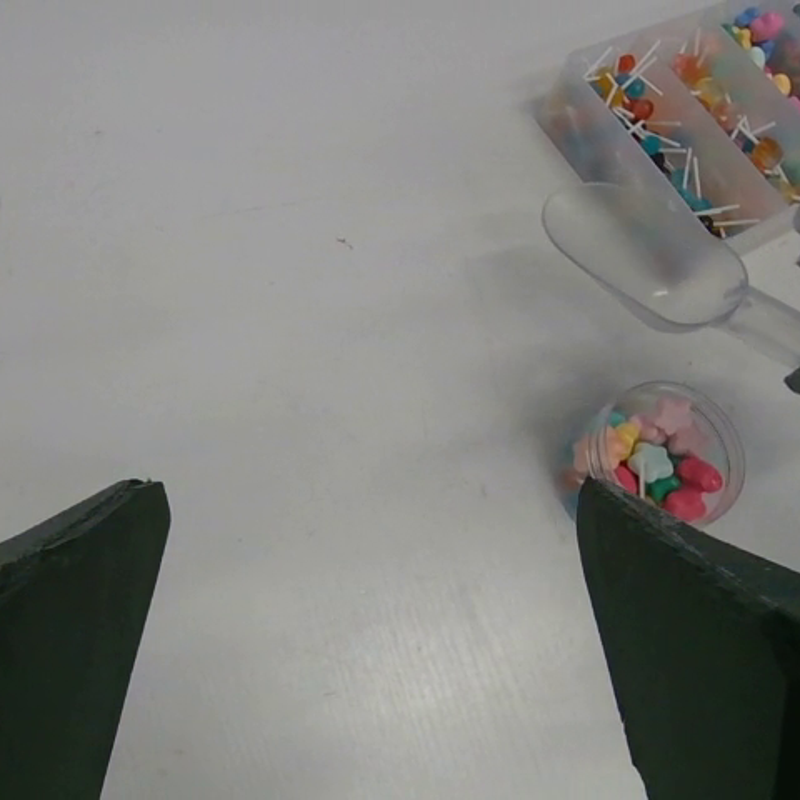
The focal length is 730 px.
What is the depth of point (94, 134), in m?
0.478
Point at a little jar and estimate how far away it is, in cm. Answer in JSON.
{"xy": [657, 445], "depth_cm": 40.3}
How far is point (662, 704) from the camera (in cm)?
10.5
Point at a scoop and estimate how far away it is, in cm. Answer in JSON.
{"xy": [652, 257], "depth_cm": 50.0}
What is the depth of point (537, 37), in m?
0.580
